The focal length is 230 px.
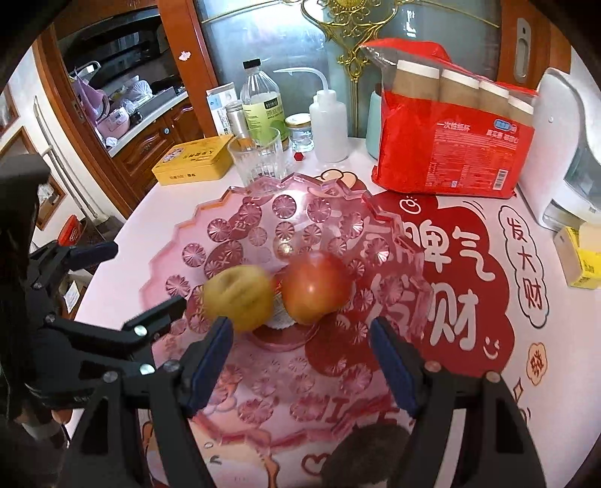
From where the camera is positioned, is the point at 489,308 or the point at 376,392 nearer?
the point at 376,392

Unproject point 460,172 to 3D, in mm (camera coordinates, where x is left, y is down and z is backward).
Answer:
(-234, -126, -261)

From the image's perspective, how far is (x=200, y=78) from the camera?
0.363 m

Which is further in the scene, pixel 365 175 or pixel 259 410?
pixel 365 175

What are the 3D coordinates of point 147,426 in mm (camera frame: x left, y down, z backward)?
(188, 205, -174)

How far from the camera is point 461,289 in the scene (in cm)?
22.4

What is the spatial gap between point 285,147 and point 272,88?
12.2cm

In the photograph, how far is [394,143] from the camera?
25.8cm

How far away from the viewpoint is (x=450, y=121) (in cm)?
20.3

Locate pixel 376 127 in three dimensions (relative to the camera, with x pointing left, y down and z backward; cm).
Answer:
(-12.2, -21.3, -31.4)

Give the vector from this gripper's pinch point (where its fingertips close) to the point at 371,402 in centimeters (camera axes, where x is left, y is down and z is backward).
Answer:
(-4.6, 5.9, 0.3)

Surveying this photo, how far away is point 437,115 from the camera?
0.666 ft

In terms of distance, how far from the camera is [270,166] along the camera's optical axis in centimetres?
36.1

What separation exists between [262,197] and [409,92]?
0.736 feet

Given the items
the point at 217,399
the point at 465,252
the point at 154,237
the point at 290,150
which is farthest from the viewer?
the point at 290,150

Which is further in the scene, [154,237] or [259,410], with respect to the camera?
[154,237]

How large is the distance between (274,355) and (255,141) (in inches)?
14.43

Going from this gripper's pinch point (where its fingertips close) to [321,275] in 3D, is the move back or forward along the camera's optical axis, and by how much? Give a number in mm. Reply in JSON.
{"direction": "forward", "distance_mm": 60}

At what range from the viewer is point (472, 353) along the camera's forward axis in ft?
0.596

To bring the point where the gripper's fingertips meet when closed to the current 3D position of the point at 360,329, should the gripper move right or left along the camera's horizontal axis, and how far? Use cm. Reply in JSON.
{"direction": "right", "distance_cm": 5.3}

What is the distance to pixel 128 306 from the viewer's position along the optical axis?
0.897 ft

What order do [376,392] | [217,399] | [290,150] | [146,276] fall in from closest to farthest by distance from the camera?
[376,392], [217,399], [146,276], [290,150]

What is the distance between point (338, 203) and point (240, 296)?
142mm

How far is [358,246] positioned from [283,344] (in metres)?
0.127

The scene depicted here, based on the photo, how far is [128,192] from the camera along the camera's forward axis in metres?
0.904

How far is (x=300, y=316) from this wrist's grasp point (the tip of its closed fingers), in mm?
66

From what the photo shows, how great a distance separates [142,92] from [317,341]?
1.663 metres
